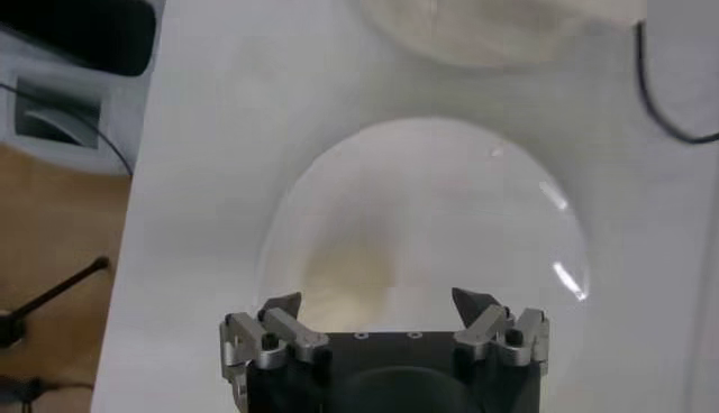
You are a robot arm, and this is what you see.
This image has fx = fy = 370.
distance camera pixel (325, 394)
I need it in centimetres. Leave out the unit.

12.9

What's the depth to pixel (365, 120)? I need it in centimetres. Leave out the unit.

35.6

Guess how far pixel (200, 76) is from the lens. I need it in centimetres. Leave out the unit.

33.9

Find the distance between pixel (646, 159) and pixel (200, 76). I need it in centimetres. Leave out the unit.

46.1

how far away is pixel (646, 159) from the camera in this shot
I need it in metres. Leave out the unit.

0.392

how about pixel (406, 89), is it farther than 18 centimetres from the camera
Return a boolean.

True

